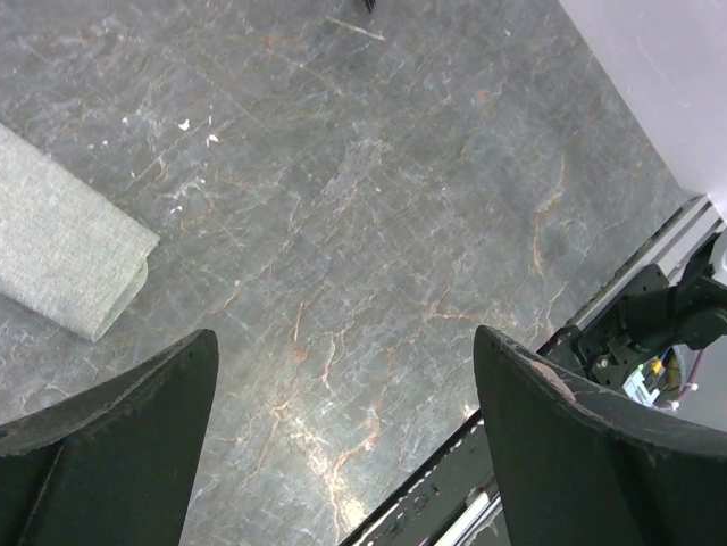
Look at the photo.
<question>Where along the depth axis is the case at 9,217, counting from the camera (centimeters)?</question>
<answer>about 31.0 cm</answer>
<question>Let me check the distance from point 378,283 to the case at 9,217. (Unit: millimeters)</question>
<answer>about 284 mm</answer>
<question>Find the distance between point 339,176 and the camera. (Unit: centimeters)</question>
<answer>about 46.3 cm</answer>
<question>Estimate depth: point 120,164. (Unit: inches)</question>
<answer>about 14.8 in</answer>
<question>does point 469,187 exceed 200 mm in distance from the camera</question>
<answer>yes</answer>
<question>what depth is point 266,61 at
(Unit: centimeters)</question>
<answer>about 46.3 cm</answer>
